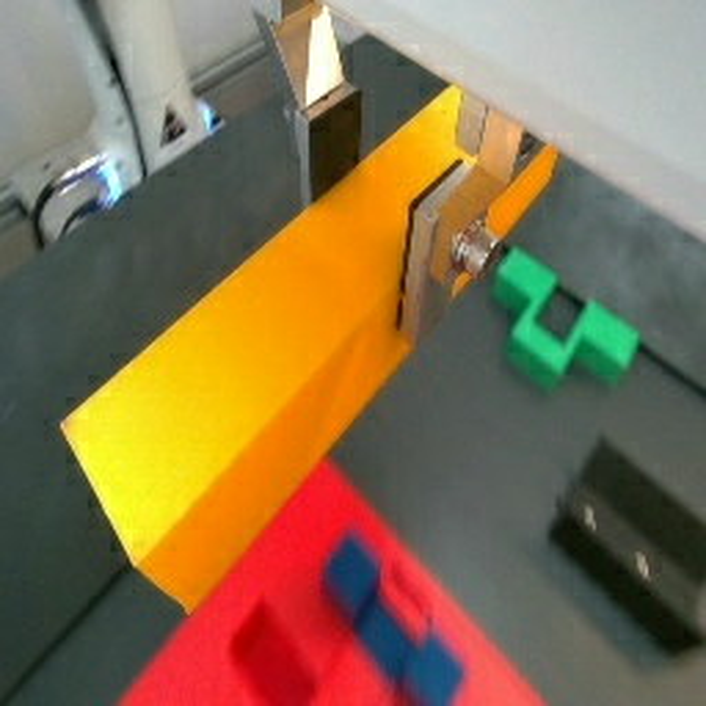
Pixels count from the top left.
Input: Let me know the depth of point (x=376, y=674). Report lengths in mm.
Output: 316 mm
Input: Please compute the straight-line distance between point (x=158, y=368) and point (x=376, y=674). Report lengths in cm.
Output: 27.2 cm
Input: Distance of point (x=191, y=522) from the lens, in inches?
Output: 4.2 in
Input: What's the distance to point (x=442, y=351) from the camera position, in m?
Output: 0.510 m
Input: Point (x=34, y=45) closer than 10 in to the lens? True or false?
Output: False
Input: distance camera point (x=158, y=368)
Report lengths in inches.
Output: 4.8 in
